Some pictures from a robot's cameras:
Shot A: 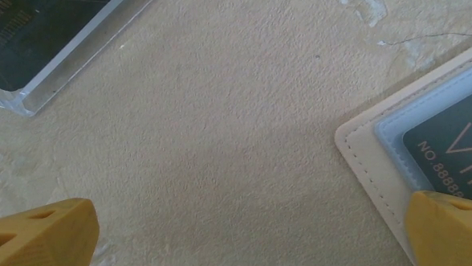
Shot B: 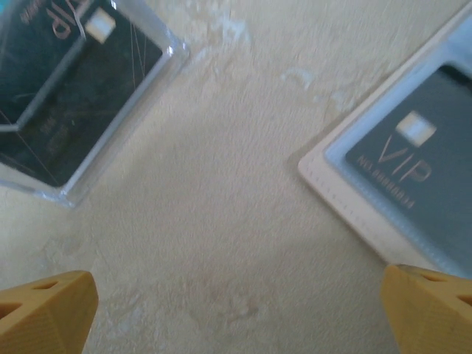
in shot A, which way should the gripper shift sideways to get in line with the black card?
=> right
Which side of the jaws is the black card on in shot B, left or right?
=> left
